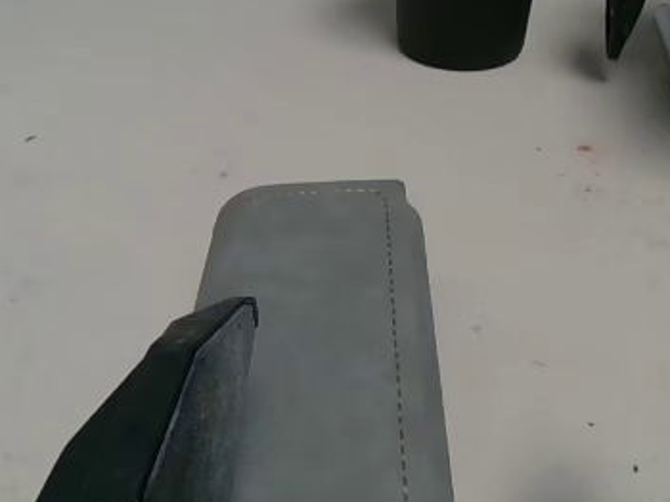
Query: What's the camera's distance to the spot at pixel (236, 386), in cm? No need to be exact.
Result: 12 cm
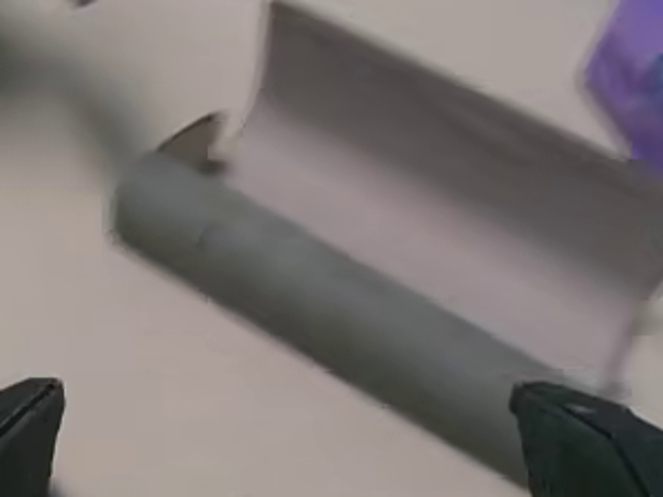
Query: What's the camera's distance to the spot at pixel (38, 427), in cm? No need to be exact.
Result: 11 cm
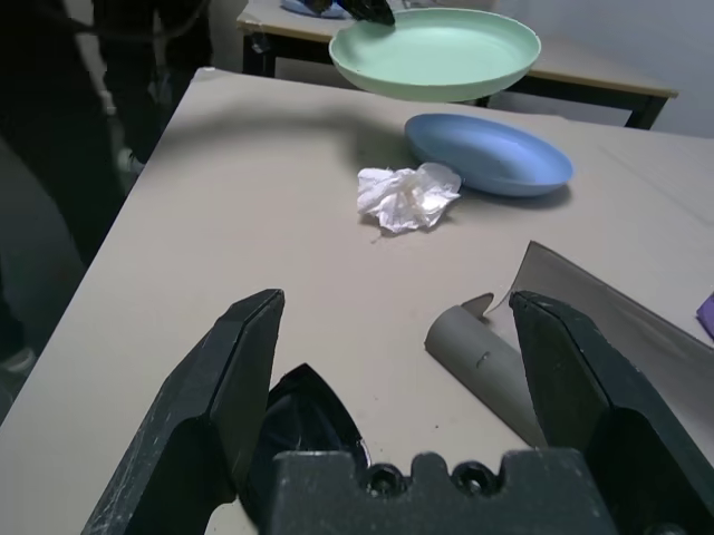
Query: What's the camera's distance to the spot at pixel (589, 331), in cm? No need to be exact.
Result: 10 cm
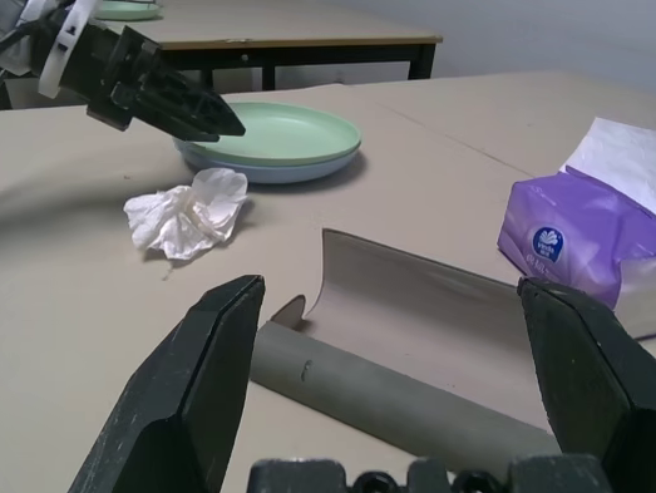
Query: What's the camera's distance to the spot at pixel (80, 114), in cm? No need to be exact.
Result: 59 cm
